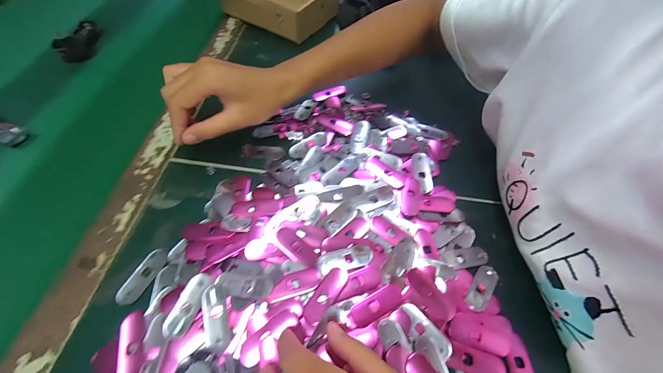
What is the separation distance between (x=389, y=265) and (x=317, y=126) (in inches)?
7.40

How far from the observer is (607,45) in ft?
0.614

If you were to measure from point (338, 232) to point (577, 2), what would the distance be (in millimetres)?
252

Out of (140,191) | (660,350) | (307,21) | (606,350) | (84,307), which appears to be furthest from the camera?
(307,21)

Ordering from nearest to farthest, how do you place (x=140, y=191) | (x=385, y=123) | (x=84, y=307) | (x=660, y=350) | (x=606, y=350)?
(x=660, y=350), (x=606, y=350), (x=84, y=307), (x=140, y=191), (x=385, y=123)

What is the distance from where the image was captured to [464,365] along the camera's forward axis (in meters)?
0.222

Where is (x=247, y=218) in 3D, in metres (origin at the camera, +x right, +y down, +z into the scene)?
(-0.083, 0.031, 0.279)

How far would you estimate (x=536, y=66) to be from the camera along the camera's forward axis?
23.9cm

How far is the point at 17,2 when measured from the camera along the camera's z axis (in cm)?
53.1

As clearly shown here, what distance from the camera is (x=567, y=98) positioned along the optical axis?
0.215m

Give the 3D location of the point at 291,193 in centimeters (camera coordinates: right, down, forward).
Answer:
(-4.2, 0.7, 29.7)

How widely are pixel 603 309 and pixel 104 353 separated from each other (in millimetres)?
364

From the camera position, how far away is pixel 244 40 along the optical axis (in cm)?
45.9

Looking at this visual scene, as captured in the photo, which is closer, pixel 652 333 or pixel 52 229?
pixel 652 333

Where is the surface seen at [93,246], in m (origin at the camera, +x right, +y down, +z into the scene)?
(-0.224, 0.056, 0.265)

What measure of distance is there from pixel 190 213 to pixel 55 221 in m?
0.223

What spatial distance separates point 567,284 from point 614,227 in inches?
2.20

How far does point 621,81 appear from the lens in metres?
0.182

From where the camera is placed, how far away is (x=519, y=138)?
264mm

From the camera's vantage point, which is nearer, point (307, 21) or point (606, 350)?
point (606, 350)

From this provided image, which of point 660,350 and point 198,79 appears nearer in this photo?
point 660,350

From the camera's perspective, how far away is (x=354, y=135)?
0.341 meters

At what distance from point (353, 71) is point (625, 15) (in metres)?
0.237
